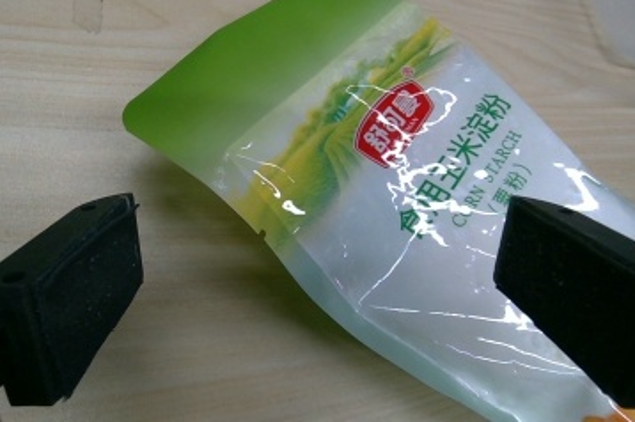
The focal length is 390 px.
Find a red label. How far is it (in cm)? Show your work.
Position in the image: (399, 114)
Endpoints: (374, 107), (413, 137)
Size in the image = √((413 − 374)² + (137 − 107)²) = 49 px
Actual size ≈ 1.9 cm
Depth = focal length × actual size ÷ size in the image = 390 × 1.9 ÷ 49 = 15.1 cm
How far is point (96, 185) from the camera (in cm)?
12.6
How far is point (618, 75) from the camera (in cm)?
25.0
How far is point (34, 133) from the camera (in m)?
0.124
